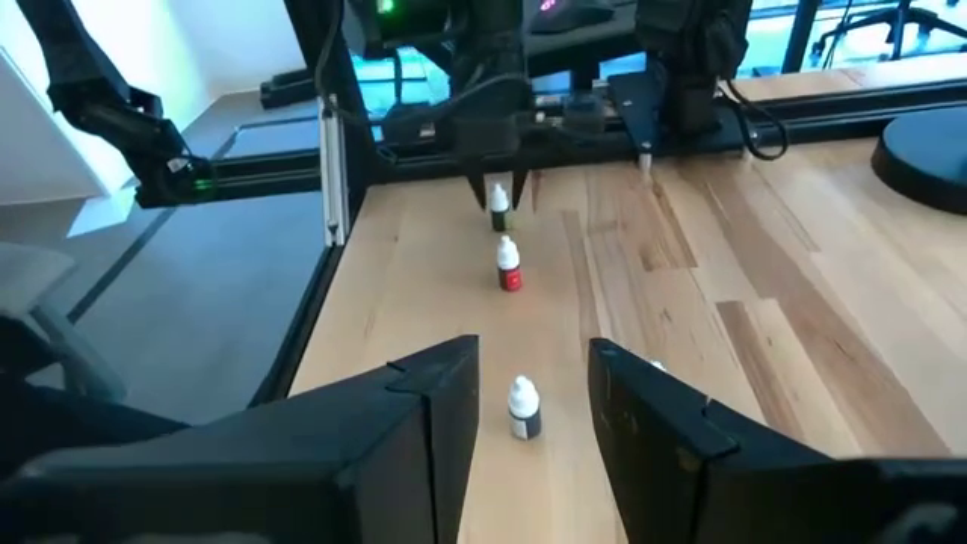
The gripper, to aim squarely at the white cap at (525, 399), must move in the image down.
